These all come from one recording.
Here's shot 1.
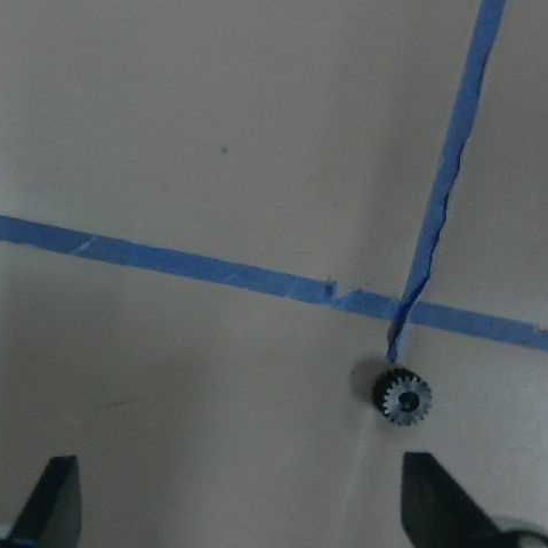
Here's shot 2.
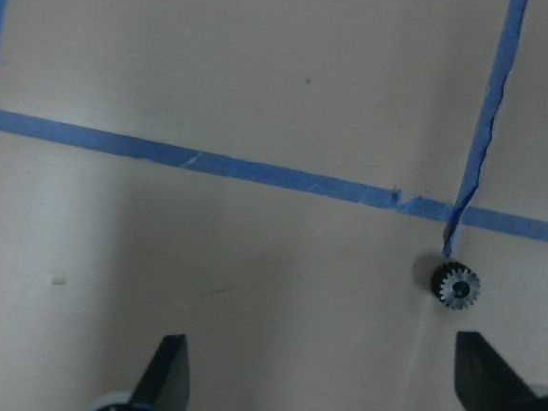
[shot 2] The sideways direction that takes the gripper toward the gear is right.
